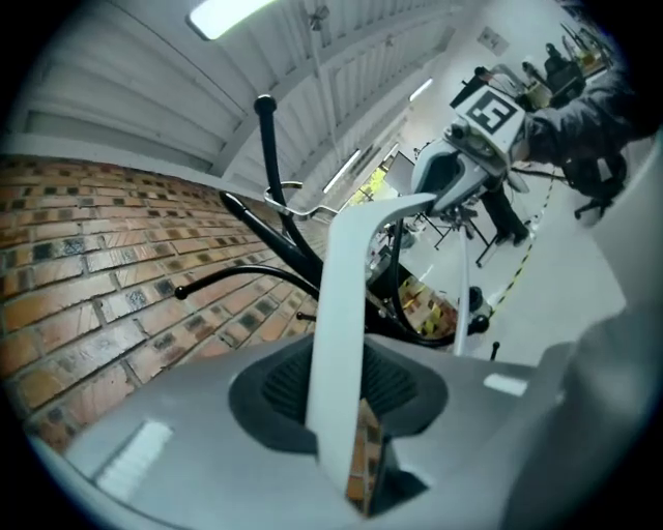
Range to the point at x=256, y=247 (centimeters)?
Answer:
About 62.4 centimeters.
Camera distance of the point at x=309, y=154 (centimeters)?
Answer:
About 236.0 centimeters.
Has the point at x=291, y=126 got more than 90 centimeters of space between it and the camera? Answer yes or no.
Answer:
Yes.
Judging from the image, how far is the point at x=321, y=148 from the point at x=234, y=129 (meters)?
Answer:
About 1.750 meters.
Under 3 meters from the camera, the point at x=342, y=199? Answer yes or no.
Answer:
No.
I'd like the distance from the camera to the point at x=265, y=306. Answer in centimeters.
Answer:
About 39.6 centimeters.
